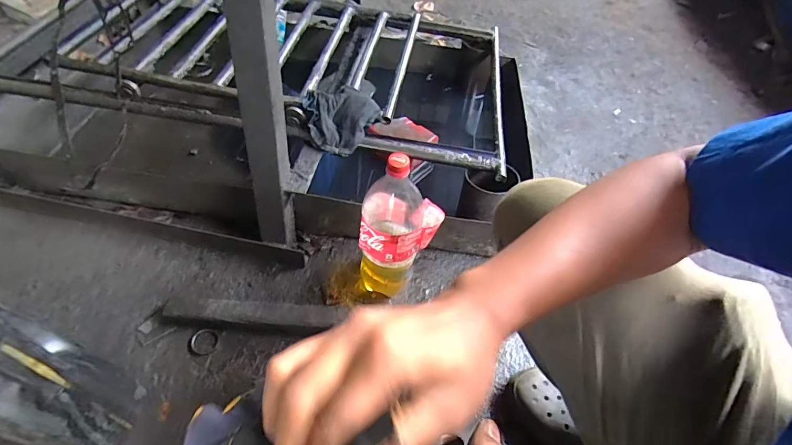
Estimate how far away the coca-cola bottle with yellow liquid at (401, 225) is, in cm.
67.6
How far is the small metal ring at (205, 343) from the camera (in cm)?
69.9
